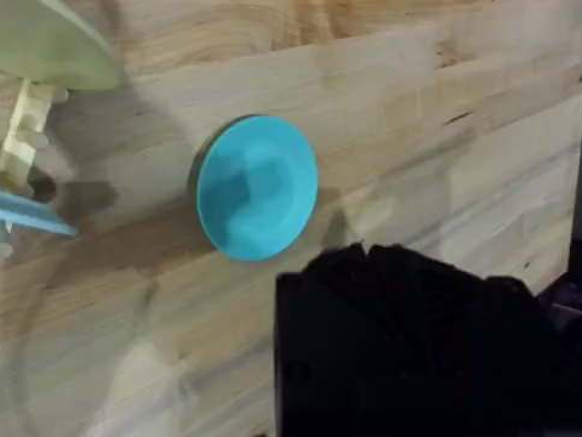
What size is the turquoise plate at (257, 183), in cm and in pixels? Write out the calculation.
True size ≈ 11.4 cm
Edges: (257, 115), (257, 260)
Apparent size = 260 - 115 = 145 px
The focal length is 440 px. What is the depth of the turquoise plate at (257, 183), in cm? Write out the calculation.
Depth = focal length · true size / apparent size = 440 · 11.4 / 145 = 34.6 cm
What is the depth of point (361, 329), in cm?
13.8
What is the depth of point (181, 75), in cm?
29.7
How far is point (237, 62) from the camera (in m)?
0.319
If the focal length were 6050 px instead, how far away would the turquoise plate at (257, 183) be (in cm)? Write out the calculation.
Depth = focal length · true size / apparent size = 6050 · 11.4 / 145 = 475.7 cm
